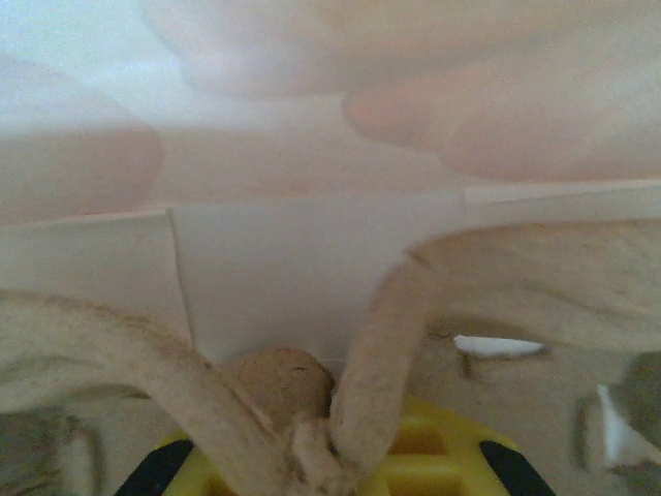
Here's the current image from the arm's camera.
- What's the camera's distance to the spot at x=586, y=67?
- The spot at x=586, y=67 sits about 8.1 cm away.
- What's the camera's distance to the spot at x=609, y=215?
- The spot at x=609, y=215 sits about 8.6 cm away.
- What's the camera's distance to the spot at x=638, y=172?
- The spot at x=638, y=172 sits about 8.4 cm away.
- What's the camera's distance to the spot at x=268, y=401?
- The spot at x=268, y=401 sits about 7.6 cm away.
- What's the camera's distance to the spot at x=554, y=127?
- The spot at x=554, y=127 sits about 8.3 cm away.
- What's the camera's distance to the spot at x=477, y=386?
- The spot at x=477, y=386 sits about 9.2 cm away.
